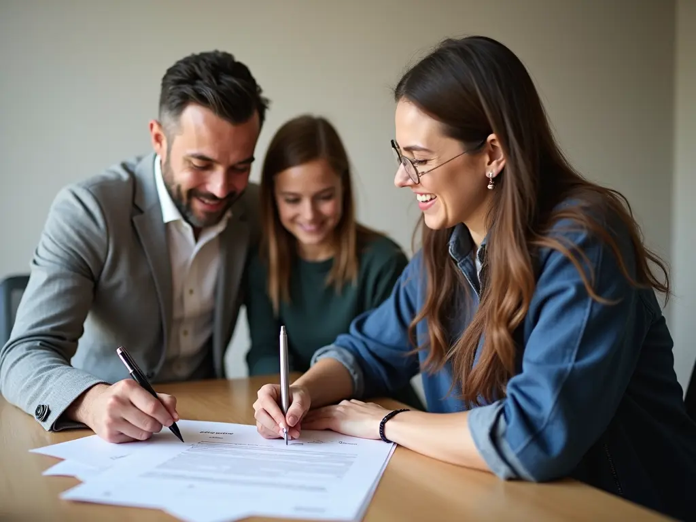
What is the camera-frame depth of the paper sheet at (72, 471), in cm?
105.1
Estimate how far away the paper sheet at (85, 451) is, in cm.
115.2
